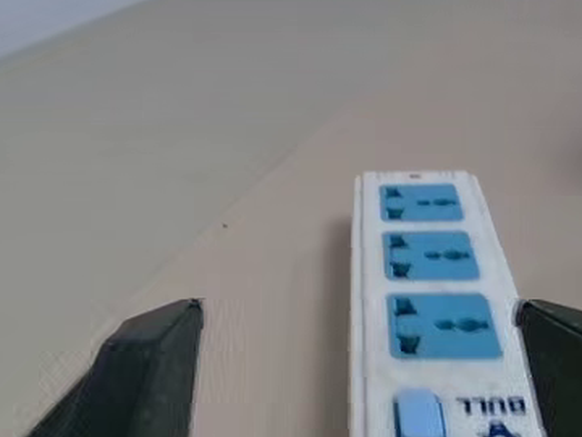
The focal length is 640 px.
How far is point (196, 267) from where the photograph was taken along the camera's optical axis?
0.296 m

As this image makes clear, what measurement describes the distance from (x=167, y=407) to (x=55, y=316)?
8.47 inches

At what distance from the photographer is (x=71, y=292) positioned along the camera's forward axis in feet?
0.943

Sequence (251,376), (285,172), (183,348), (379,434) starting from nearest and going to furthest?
1. (183,348)
2. (379,434)
3. (251,376)
4. (285,172)

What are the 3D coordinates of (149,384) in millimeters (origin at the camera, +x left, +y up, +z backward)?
(16, -19, -71)

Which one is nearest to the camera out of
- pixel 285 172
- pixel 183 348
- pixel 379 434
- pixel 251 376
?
pixel 183 348

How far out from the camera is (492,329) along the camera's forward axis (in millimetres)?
192

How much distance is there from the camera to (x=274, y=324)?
257 mm

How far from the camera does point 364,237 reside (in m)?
0.246

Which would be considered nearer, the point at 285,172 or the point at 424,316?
the point at 424,316

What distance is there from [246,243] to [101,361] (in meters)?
0.236

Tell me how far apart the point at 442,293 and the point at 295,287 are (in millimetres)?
83

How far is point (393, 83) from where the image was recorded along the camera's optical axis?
1.607ft

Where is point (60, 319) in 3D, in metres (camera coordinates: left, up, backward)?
(0.098, -0.043, -0.270)

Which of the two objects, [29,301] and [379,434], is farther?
[29,301]

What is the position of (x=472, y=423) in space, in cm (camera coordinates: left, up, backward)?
(-4.7, -5.3, -16.1)

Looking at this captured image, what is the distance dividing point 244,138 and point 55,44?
35.3 centimetres

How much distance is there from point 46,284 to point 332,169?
0.554ft

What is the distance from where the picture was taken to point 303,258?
0.296 m

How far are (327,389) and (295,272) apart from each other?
0.239ft

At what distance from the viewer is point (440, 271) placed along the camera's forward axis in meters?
0.222

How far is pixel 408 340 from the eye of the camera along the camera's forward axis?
0.628 ft
